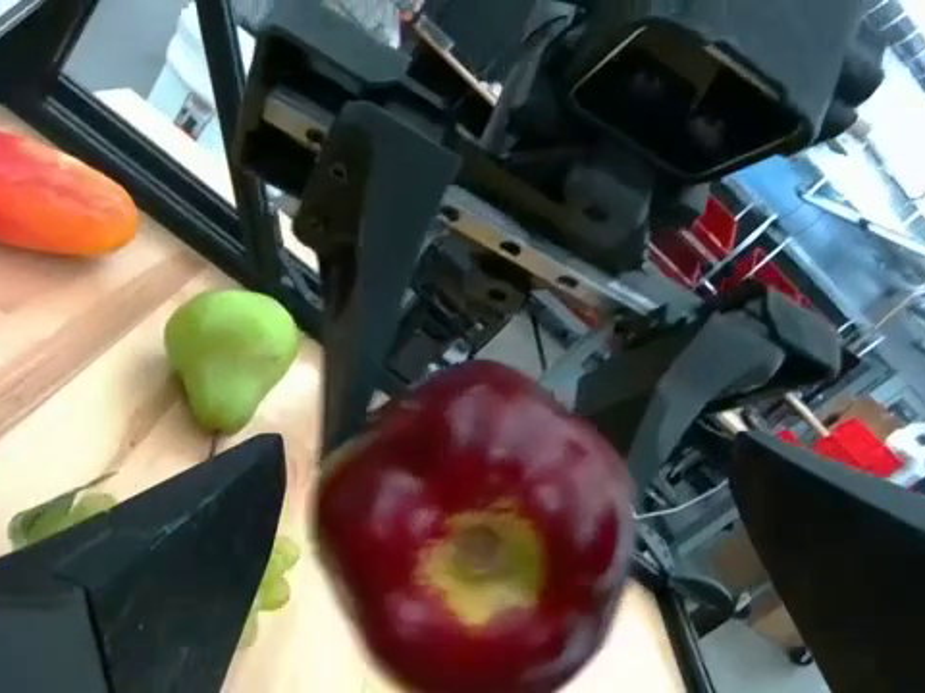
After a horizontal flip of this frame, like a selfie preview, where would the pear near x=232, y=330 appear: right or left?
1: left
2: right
2
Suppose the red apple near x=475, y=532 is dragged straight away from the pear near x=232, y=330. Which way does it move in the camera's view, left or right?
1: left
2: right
2
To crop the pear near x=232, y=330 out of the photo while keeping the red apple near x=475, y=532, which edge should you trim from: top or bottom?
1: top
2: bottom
1
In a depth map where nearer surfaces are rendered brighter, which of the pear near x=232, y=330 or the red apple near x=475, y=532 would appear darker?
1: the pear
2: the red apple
1
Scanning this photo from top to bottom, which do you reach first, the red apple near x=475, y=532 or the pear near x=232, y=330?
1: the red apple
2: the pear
2
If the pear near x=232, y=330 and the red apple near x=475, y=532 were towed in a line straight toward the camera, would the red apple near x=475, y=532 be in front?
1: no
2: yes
2
